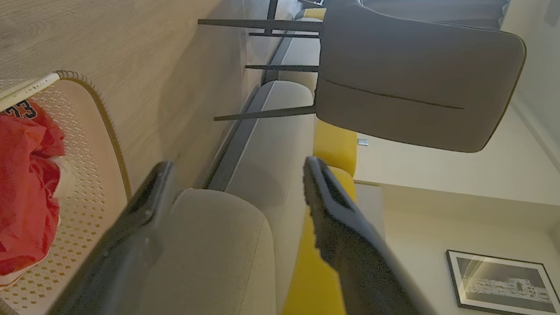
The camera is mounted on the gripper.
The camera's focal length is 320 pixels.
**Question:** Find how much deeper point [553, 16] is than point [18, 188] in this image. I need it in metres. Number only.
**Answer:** 2.75

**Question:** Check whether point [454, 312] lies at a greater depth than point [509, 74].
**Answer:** Yes

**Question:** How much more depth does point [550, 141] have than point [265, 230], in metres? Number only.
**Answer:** 2.32

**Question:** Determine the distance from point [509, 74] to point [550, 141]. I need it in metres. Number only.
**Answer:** 2.95

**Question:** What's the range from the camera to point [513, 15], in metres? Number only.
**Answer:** 3.36

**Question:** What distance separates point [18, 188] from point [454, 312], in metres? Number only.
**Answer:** 2.56

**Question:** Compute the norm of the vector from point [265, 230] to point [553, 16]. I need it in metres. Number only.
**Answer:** 3.86

